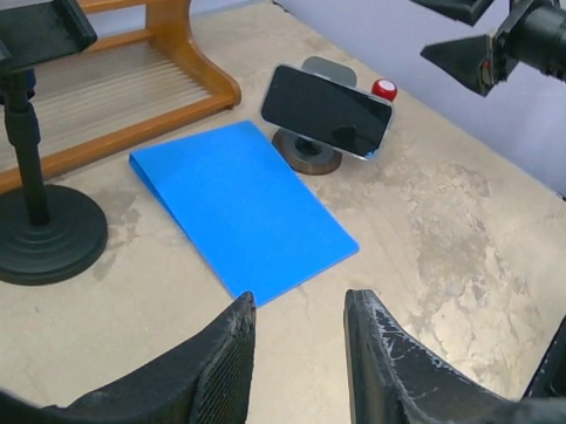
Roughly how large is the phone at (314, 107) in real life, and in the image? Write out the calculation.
Actual span ≈ 14.4 cm
Endpoints: (268, 91), (385, 132)
Span in the image = √((385 - 268)² + (132 - 91)²) = 124 px
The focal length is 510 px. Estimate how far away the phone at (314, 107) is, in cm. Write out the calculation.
Depth = focal length × actual span / span in the image = 510 × 14.4 / 124 = 59.2 cm
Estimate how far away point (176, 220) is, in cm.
52.0
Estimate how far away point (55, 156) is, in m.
0.514
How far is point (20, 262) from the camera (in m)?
0.427
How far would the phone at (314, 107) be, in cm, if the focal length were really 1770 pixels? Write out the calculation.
Depth = focal length × actual span / span in the image = 1770 × 14.4 / 124 = 205.5 cm
